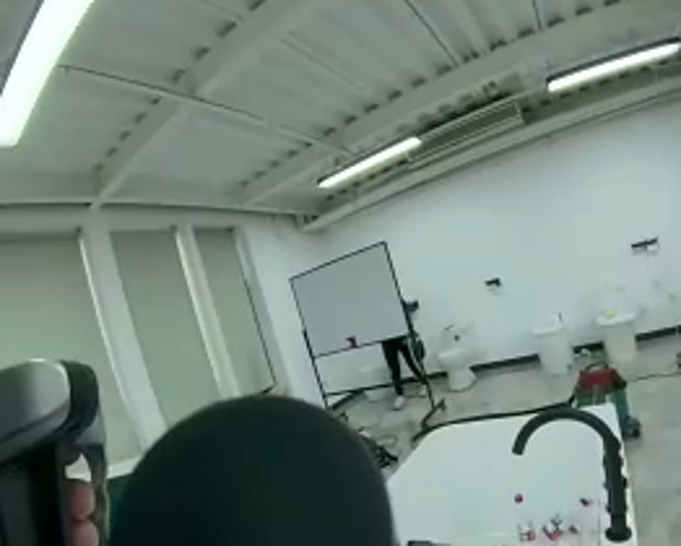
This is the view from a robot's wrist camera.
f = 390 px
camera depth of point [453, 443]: 1.56 meters.
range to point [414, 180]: 4.93 meters.
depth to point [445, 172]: 5.14 meters.
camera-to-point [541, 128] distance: 4.14 meters.
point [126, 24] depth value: 1.92 meters.
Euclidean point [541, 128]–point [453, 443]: 3.95 meters.
